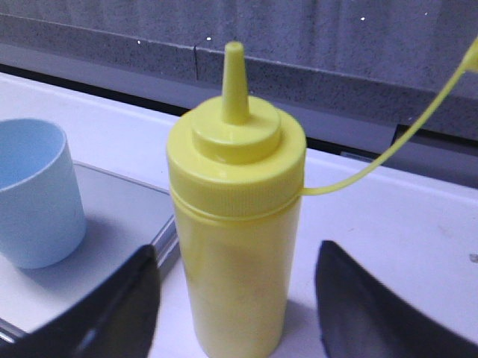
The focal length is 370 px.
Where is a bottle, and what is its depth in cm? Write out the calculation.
Position in the image: (235, 224)
Opposite edges: (175, 213), (313, 188)
Apparent size = sqrt((313 - 175)**2 + (213 - 188)**2) = 140 px
Physical size ~ 6.3 cm
Depth = focal length * physical size / apparent size = 370 * 6.3 / 140 = 16.6 cm
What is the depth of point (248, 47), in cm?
40.8
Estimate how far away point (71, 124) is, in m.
0.467
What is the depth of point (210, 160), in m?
0.150
